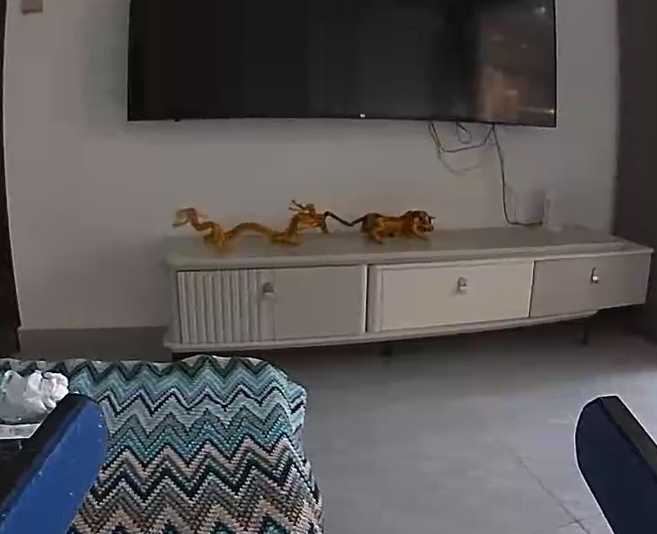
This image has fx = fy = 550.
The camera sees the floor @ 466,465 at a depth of 1.31 m.
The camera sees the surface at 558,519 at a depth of 1.08 m.
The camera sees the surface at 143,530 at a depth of 0.43 m.
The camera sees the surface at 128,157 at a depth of 1.79 m.
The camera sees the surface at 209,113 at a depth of 1.76 m.
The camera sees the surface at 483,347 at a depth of 2.05 m.
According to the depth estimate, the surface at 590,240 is 1.97 m from the camera.
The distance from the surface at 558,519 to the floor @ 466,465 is 0.30 m.
